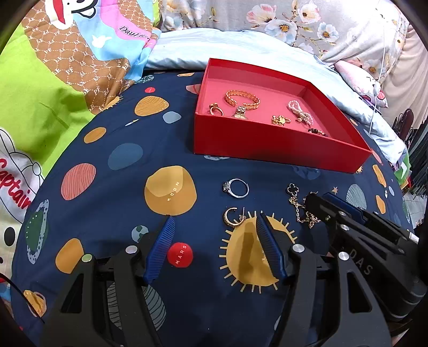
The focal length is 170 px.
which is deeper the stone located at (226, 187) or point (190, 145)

point (190, 145)

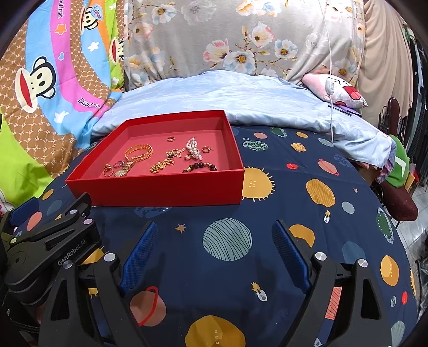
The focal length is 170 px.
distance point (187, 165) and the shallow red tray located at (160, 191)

9.6cm

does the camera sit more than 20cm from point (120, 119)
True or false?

true

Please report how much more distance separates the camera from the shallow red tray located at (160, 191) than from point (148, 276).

4.7cm

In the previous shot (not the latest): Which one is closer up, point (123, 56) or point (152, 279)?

point (152, 279)

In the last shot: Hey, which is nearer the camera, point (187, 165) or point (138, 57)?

point (187, 165)

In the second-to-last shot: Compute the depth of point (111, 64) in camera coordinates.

23.3cm

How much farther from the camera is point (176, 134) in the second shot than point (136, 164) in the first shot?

20.8cm

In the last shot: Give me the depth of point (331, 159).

28.8cm

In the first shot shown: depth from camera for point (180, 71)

32.3cm

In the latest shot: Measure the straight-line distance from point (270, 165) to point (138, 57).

118.0cm

